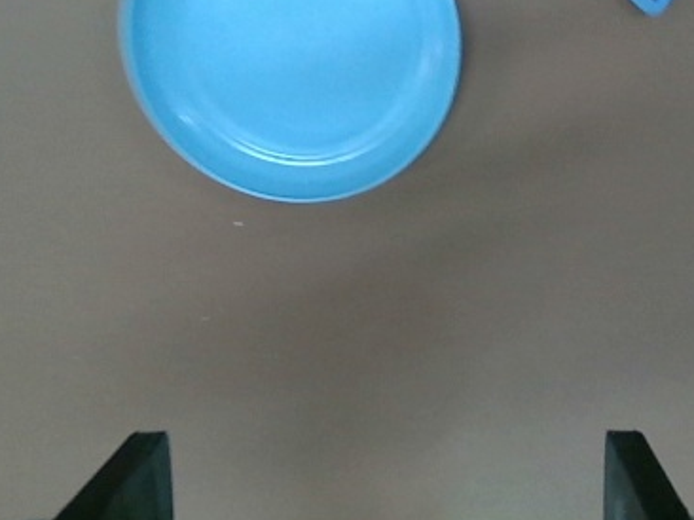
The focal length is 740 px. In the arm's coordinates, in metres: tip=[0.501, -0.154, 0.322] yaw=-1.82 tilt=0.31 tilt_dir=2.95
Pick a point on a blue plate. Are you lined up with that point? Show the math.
Blue plate: at (289, 35)
Where the gripper would land: (408, 74)
Gap right in the picture ≈ -0.072 m
Gap up in the picture ≈ 0.026 m
Picture right, in the arm's axes = (cos(yaw), sin(yaw)) = (cos(-1.82), sin(-1.82)) = (-0.247, -0.969)
Picture up, in the arm's axes = (-sin(yaw), cos(yaw)) = (0.969, -0.247)
Move = gap right * picture right + gap up * picture up = -0.072 * (-0.247, -0.969) + 0.026 * (0.969, -0.247) = (0.043, 0.063) m
Goal = tip + move = (0.501, -0.154) + (0.043, 0.063) = (0.544, -0.091) m
Length of the move = sqrt(0.043^2 + 0.063^2) = 0.076 m
Lined up (within 0.02 m)? 0.076 >= 0.02, so no
